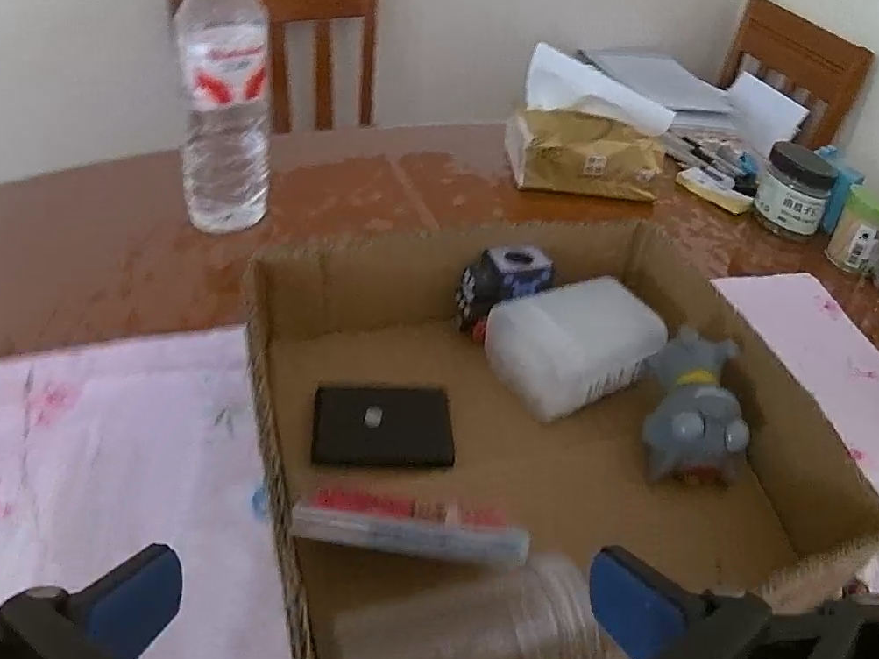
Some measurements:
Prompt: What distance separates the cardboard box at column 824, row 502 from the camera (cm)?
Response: Its depth is about 25.4 centimetres.

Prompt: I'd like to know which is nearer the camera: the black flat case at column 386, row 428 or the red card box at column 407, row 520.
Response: The red card box is nearer the lens.

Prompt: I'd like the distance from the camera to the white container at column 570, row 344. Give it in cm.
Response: The camera is 31.3 centimetres from the white container at column 570, row 344.

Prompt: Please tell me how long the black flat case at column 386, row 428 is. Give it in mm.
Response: I'd guess 67 millimetres.

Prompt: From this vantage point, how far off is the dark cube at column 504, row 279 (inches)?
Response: I'd estimate 13.5 inches.

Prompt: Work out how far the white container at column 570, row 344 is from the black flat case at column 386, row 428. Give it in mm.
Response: Straight line: 100 millimetres.

